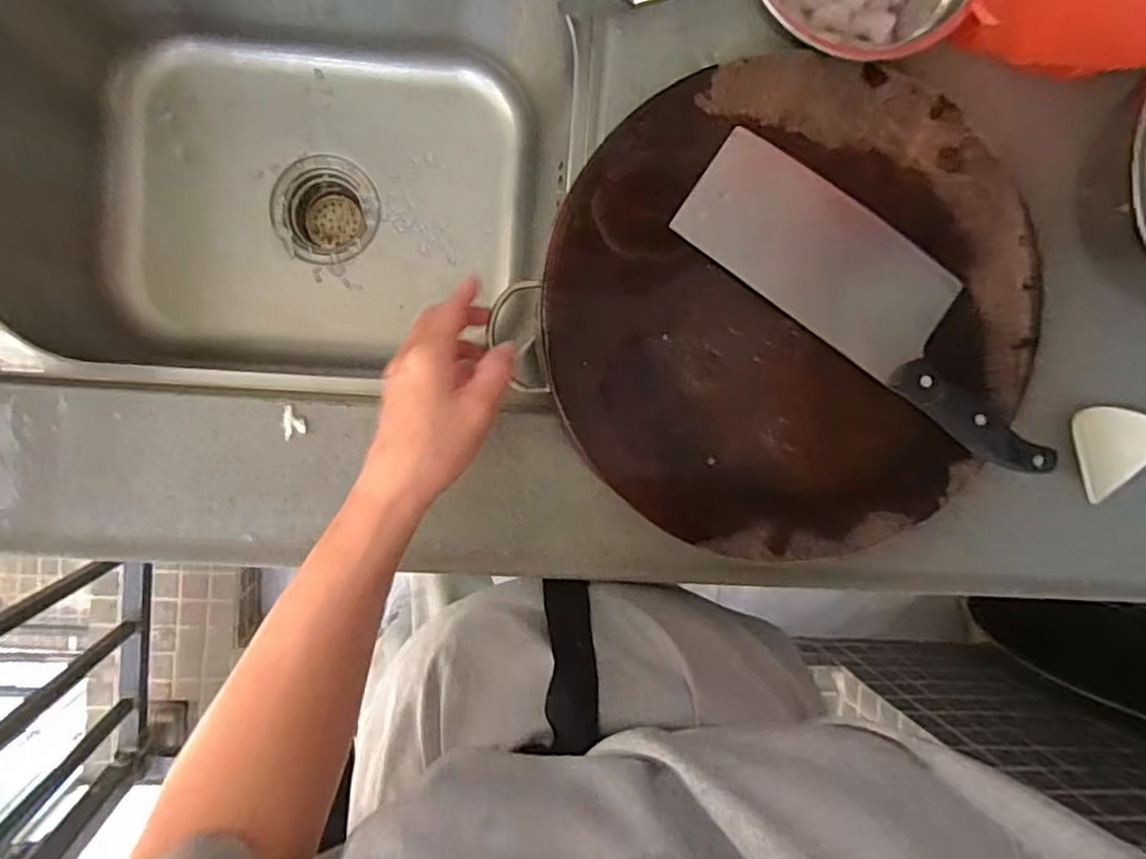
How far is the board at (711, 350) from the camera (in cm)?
42.1
